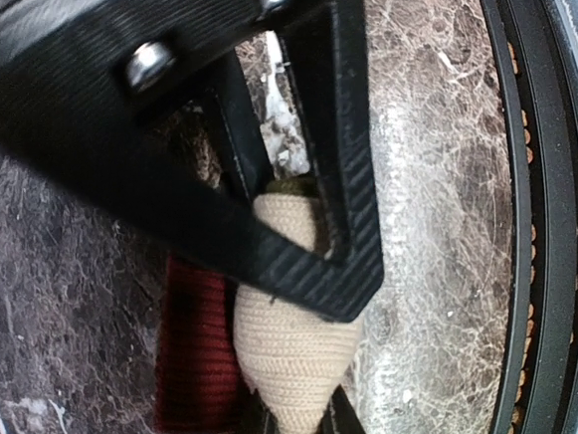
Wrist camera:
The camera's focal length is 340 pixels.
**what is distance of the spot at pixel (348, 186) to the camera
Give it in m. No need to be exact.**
Looks like 0.06 meters.

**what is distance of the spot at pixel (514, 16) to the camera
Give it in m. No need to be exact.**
Looks like 0.13 meters.

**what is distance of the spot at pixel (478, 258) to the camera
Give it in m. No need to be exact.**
Looks like 0.11 meters.

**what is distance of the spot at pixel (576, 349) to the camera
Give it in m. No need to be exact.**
Looks like 0.11 meters.

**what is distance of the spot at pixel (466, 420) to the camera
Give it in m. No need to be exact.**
Looks like 0.11 meters.

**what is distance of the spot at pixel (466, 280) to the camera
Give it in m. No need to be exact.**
Looks like 0.11 meters.

